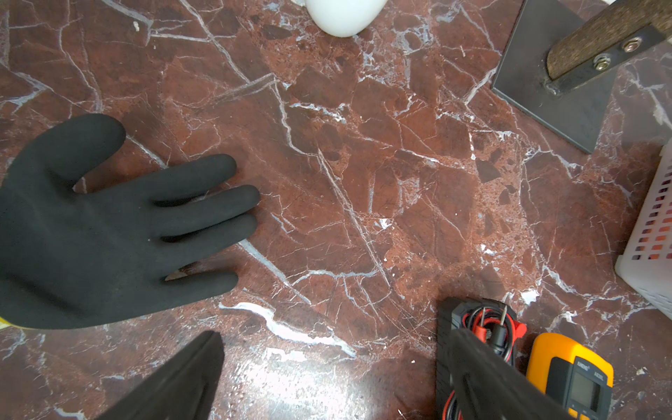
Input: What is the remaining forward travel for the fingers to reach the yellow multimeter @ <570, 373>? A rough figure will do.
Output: about 6 cm
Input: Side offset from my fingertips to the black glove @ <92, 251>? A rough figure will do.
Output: 16 cm to the left
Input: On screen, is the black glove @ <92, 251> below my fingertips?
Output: no
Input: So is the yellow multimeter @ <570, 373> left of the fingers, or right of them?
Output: right
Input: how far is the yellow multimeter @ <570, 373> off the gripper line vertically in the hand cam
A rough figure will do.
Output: 12 cm down
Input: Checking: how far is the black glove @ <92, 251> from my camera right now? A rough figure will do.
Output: about 16 cm
